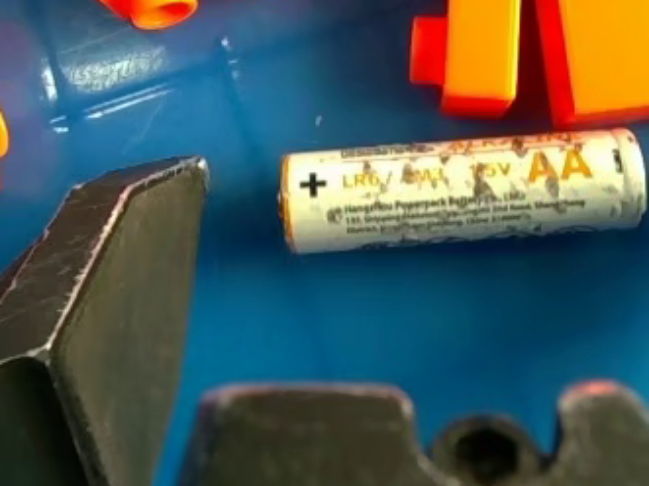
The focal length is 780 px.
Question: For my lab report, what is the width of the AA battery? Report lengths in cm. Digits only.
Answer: 1.3

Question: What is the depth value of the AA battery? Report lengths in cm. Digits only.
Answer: 10.1

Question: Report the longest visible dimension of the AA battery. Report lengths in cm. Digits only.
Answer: 4.8

